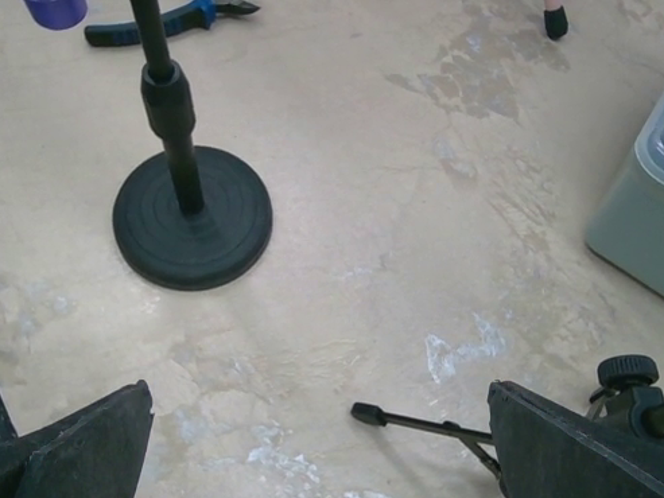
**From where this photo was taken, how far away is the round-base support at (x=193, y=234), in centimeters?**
39.8 cm.

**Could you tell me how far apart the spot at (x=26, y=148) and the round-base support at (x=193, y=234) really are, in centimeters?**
15.5 cm.

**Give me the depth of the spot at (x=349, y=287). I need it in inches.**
16.0 in.

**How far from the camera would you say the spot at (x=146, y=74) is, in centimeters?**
29.3 cm.

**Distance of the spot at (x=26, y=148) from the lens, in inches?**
17.1 in.

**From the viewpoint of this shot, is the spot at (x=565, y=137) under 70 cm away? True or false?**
True.

